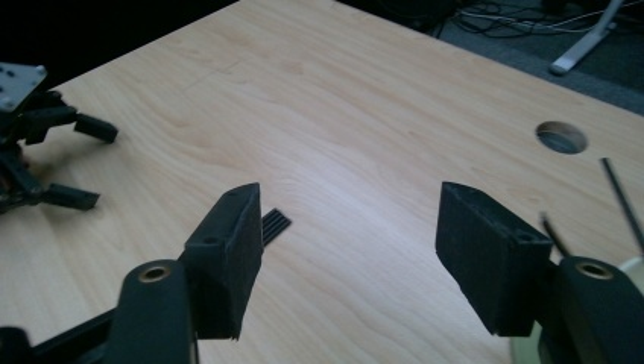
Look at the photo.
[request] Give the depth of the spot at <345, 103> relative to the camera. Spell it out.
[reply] forty centimetres
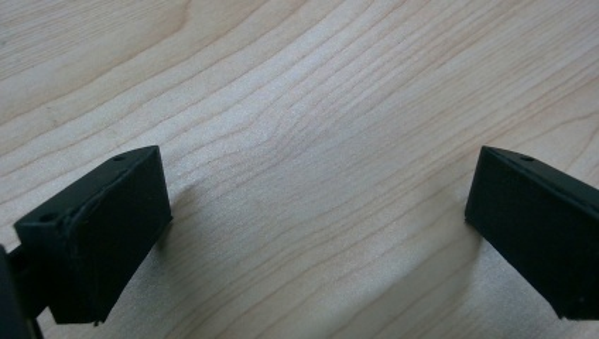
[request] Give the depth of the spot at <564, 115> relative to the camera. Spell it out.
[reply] eleven centimetres
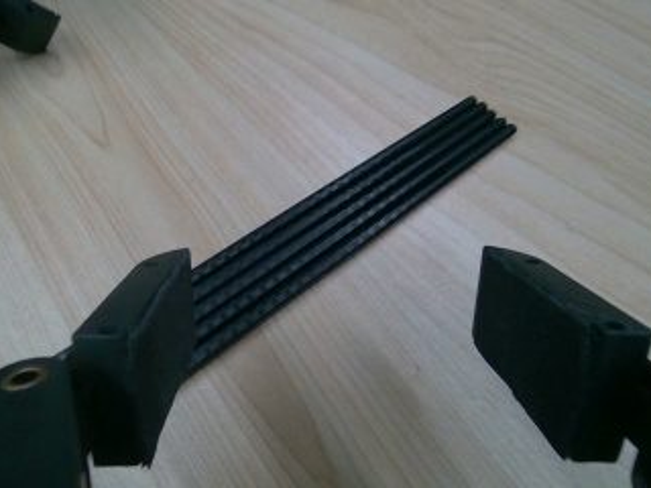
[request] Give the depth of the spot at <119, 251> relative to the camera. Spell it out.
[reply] fifteen centimetres
